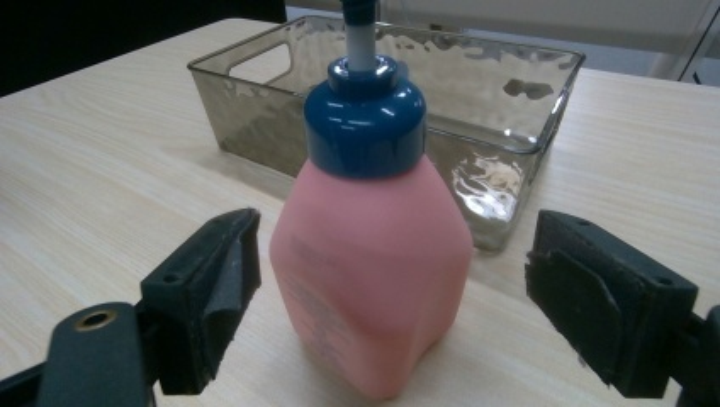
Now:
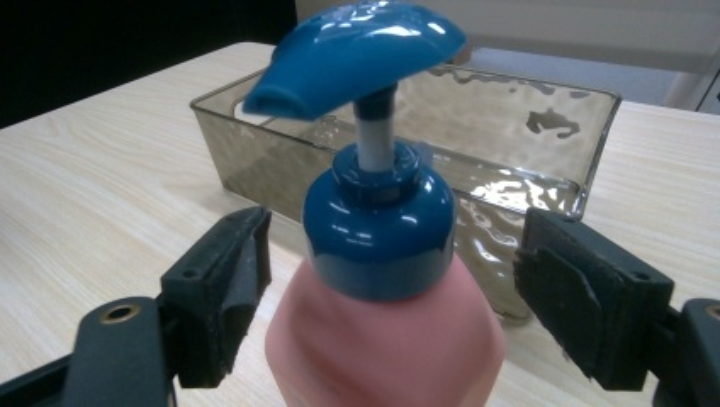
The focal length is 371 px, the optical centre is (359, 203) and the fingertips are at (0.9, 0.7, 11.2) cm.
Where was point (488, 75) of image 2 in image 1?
[467, 40]
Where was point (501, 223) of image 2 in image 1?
[474, 160]
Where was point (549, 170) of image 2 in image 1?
[522, 129]
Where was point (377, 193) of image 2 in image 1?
[363, 88]
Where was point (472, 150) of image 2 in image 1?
[453, 113]
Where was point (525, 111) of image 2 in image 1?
[503, 75]
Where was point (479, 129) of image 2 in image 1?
[459, 94]
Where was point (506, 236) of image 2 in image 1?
[479, 177]
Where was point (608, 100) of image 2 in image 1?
[574, 59]
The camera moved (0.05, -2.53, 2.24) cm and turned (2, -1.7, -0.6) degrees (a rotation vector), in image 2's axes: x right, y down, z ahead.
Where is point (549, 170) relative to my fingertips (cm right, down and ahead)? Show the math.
In image 1: (522, 129)
Lens distortion: small
Corrected for the turn = (522, 129) rotated by (-2, 1.7, 0.6) degrees = (535, 143)
Disparity in y = 143 - 170 = -27 px
Pixels from centre = 143 - 203 = -60 px
Depth = (focal length * move down - pixels from centre * move ahead) / disparity = (371 * (-2.53) - (-60) * 2.24) / (-27) = (-938.63 - (-134.4)) / (-27) = -804.23 / (-27) = 29.8 cm
Right of the camera = (x - centre x) * depth / focal length = (549 - 359) * 29.8 / 371 = 15.3 cm
Down from the camera = (y - centre y) * depth / focal length = (170 - 203) * 29.8 / 371 = -2.7 cm
From the fingertips = (right, down, depth) - fingertips = (15.3, -2.7, 29.8) - (0.9, 0.7, 11.2) = (14.4, -3.4, 18.6) cm
Between the fingers? no
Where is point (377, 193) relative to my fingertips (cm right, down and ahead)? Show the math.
In image 1: (363, 88)
Lens distortion: small
Corrected for the turn = (363, 88) rotated by (-2, 1.7, 0.6) degrees = (375, 102)
Disparity in y = 102 - 193 = -91 px
Pixels from centre = 102 - 203 = -101 px
Depth = (focal length * move down - pixels from centre * move ahead) / disparity = (371 * (-2.53) - (-101) * 2.24) / (-91) = (-938.63 - (-226.24)) / (-91) = -712.39 / (-91) = 7.8 cm
Right of the camera = (x - centre x) * depth / focal length = (377 - 359) * 7.8 / 371 = 0.4 cm
Down from the camera = (y - centre y) * depth / focal length = (193 - 203) * 7.8 / 371 = -0.2 cm
From the fingertips = (right, down, depth) - fingertips = (0.4, -0.2, 7.8) - (0.9, 0.7, 11.2) = (-0.5, -0.9, -3.4) cm
Between the fingers? no
